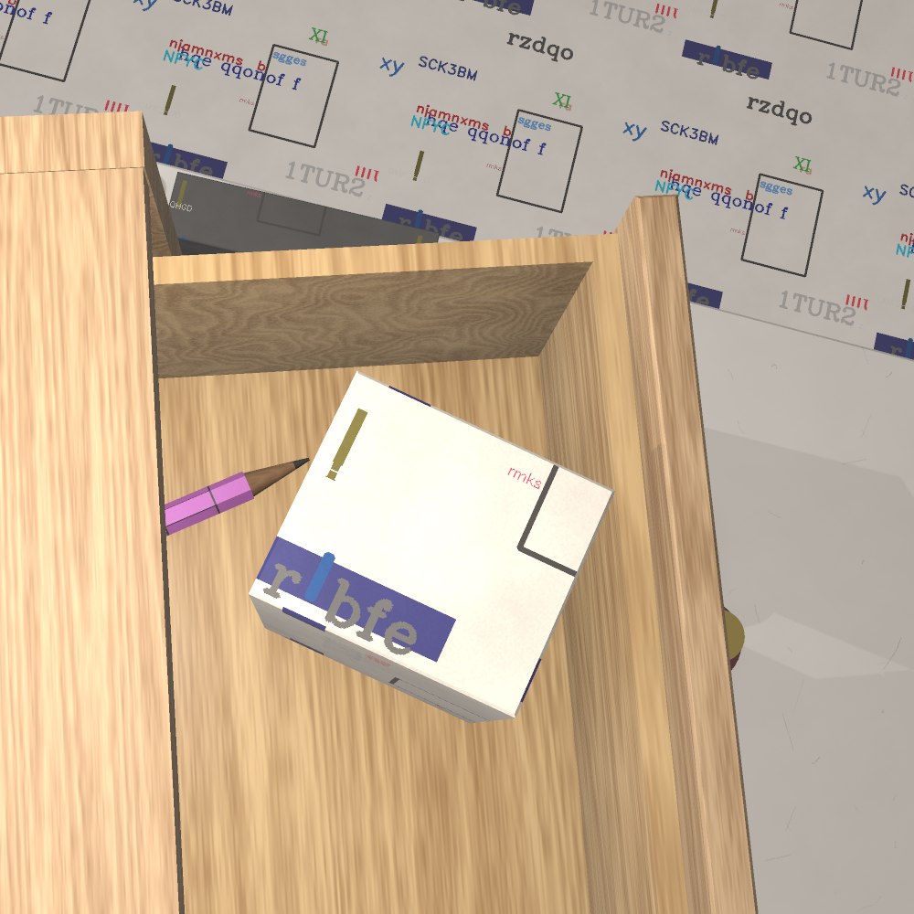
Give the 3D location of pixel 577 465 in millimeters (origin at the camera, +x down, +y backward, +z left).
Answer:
(3, -487, -38)

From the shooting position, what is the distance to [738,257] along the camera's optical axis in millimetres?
2008

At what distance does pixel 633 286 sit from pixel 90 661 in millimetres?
178

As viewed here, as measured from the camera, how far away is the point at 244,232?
3.326ft

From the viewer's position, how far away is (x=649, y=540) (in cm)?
42.7

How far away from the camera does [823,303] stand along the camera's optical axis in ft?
6.584

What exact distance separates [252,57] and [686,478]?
5.612 ft

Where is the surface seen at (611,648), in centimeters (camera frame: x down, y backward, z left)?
(5.6, -45.1, -4.5)

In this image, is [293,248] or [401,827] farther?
[293,248]

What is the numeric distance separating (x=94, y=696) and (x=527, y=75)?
1.765m

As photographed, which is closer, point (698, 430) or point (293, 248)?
point (698, 430)

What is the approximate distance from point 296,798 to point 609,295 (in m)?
0.202

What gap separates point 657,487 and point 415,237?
0.635 m

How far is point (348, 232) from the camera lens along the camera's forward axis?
102.0 centimetres

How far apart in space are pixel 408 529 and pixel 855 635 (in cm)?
70.5

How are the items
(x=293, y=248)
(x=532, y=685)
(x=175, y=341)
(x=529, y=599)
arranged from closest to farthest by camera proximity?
(x=529, y=599)
(x=175, y=341)
(x=532, y=685)
(x=293, y=248)

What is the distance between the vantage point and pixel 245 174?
196.9 cm

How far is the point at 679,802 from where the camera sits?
412 mm

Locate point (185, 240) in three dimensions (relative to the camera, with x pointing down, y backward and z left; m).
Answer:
(-0.143, -1.012, 0.179)

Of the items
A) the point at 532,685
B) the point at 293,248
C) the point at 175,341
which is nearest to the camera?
the point at 175,341

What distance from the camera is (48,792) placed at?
0.359 metres

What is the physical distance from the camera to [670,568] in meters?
0.405
